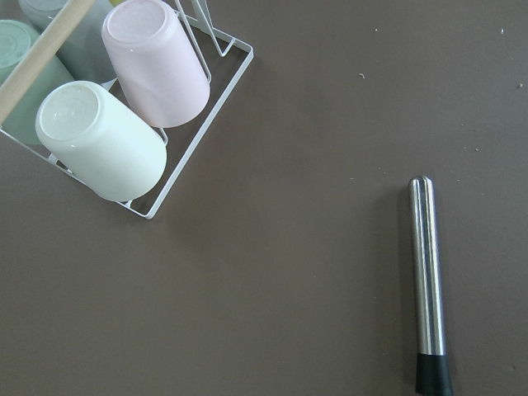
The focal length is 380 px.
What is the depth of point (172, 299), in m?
0.390
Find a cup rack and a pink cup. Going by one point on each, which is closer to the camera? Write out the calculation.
Cup rack: at (217, 101), depth ≈ 43.9 cm
Pink cup: at (163, 82), depth ≈ 30.0 cm
Depths: 30.0 < 43.9
Closer to the camera: pink cup
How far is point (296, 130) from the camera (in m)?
0.429
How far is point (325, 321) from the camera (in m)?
0.379
